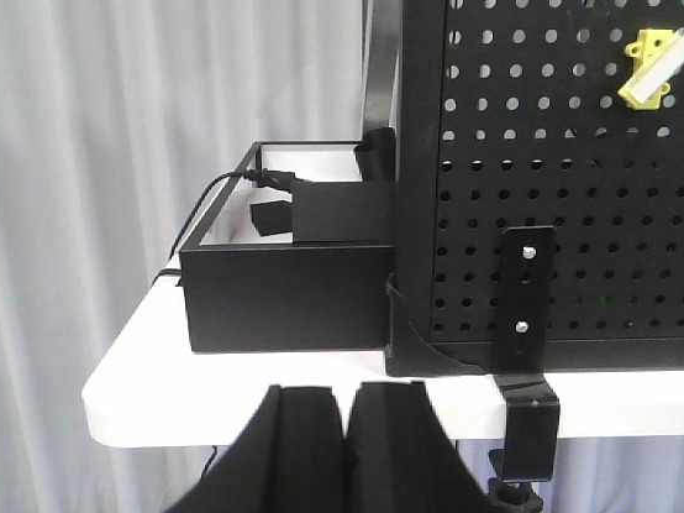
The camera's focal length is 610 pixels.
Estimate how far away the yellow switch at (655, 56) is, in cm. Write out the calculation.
Physical size ≈ 4.2 cm
Edge pixels: (626, 101), (674, 29)
Size in the image = √((674 − 626)² + (101 − 29)²) = 87 px
Depth = focal length × physical size ÷ size in the image = 610 × 4.2 ÷ 87 = 29.4 cm
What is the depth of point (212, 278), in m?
0.376
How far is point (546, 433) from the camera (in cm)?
34.3
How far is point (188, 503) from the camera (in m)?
0.076
